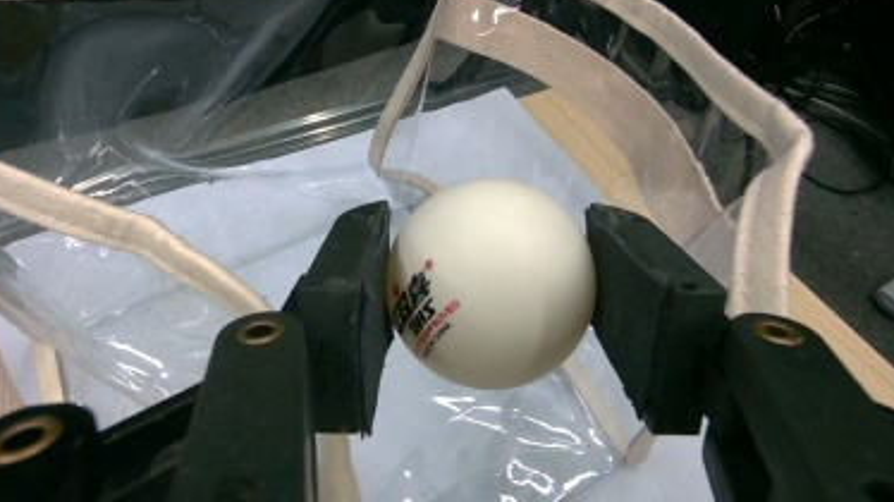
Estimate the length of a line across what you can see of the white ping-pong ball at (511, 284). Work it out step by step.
Physical span: about 3.4 cm
Opposite edges: (388, 284), (594, 284)
Apparent span = 594 - 388 = 206 px
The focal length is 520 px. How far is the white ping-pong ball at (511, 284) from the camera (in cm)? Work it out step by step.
Depth = focal length * physical span / apparent span = 520 * 3.4 / 206 = 8.6 cm
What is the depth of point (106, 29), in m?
0.171
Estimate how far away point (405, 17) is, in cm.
25.1
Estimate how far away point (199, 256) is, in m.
0.113
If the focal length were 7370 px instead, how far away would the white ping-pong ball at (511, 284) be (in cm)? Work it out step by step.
Depth = focal length * physical span / apparent span = 7370 * 3.4 / 206 = 121.6 cm
